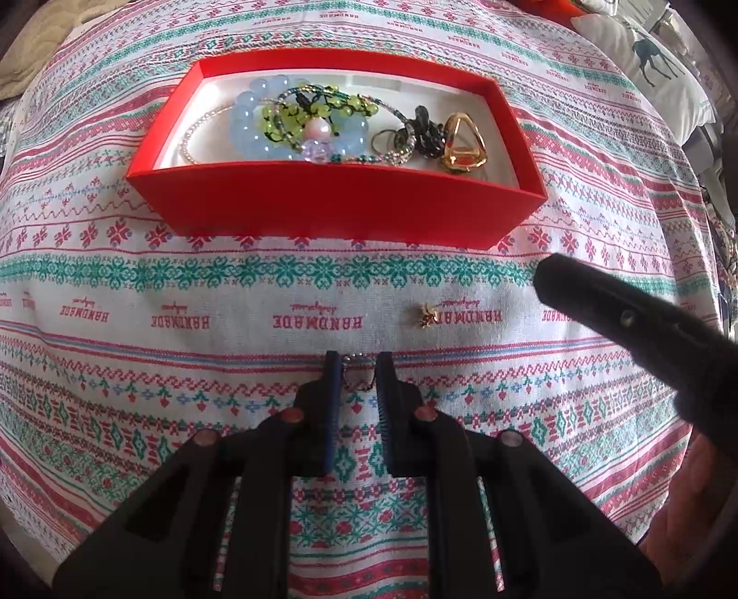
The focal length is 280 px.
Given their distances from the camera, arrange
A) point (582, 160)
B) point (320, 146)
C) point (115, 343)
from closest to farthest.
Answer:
point (320, 146), point (115, 343), point (582, 160)

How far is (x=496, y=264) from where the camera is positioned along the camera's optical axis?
143mm

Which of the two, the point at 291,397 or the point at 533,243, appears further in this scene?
the point at 533,243

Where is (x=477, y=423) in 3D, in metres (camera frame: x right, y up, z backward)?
(0.060, -0.066, -0.121)

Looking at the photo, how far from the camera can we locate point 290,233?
13.7cm

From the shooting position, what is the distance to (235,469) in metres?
0.064

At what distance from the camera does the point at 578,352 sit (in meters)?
0.141

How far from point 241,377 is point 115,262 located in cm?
10.0

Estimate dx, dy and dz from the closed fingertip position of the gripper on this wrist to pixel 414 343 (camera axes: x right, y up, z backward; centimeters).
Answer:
(2.8, 1.0, -0.1)

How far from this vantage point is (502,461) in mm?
58

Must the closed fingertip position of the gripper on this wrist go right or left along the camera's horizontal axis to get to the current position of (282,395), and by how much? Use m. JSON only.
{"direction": "left", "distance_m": 0.033}

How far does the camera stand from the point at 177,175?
0.284ft

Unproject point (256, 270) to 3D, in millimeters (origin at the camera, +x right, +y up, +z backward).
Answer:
(-47, 9, -129)

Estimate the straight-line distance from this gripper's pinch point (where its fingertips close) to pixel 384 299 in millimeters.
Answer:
33

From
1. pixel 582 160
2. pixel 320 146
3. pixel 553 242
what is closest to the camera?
pixel 320 146

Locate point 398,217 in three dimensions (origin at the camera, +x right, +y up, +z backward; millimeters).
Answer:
(18, 32, -122)

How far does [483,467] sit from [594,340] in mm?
153

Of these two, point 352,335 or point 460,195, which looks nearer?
point 460,195

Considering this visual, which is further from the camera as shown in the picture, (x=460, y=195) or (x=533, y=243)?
(x=533, y=243)

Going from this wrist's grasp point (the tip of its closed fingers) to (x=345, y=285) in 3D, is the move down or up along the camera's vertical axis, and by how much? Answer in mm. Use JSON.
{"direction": "up", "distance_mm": 37}

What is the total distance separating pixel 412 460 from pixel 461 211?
0.098 m

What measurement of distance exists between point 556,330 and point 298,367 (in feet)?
0.485

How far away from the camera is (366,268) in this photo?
0.440 ft

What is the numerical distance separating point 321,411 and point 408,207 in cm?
8.5

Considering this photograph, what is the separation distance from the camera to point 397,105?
12.8 centimetres

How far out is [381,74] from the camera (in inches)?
5.00

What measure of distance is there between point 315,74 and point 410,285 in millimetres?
127
